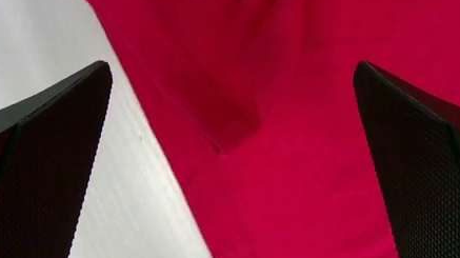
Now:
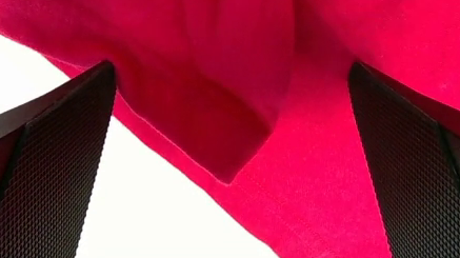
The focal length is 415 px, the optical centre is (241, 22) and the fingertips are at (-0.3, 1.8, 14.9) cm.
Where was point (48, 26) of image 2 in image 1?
[126, 16]
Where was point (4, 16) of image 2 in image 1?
out of view
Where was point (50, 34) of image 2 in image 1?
[125, 21]
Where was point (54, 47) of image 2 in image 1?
[123, 32]
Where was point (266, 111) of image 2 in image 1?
[262, 113]
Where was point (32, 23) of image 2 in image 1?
[115, 10]
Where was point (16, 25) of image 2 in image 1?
[104, 7]
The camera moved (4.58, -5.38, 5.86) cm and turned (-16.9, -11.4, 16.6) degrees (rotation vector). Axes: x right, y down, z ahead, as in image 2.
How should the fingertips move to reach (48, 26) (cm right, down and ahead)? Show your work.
Match in image 1: (126, 16)
Lens distortion: small
With the camera's turn undone = (126, 16) rotated by (16.9, 11.4, -16.6) degrees = (193, -85)
Shift in x = 193 - 48 = 145 px
Pixels from centre = 193 - 241 = -48 px
Depth = (focal length × move right - pixels from centre × move ahead) / shift = (415 × 4.58 - (-48) × 5.86) / 145 = (1900.7 - (-281.28)) / 145 = 2181.98 / 145 = 15.0 cm
Right of the camera = (x - centre x) × depth / focal length = (48 - 241) × 15.0 / 415 = -7.0 cm
Down from the camera = (y - centre y) × depth / focal length = (26 - 22) × 15.0 / 415 = 0.1 cm
Offset = (right, down, depth) - fingertips = (-7.0, 0.1, 15.0) - (-0.3, 1.8, 14.9) = (-6.7, -1.7, 0.1) cm
Between the fingers? no
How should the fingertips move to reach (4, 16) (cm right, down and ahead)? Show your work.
Match in image 1: out of view, so can't triangulate
Depth ≈ 14.3 cm
Right of the camera = (x - centre x) × depth / focal length = (4 - 241) × 14.3 / 415 = -8.2 cm
Down from the camera = (y - centre y) × depth / focal length = (16 - 22) × 14.3 / 415 = -0.2 cm
Offset = (right, down, depth) - fingertips = (-8.2, -0.2, 14.3) - (-0.3, 1.8, 14.9) = (-7.9, -2.0, -0.6) cm
Between the fingers? no
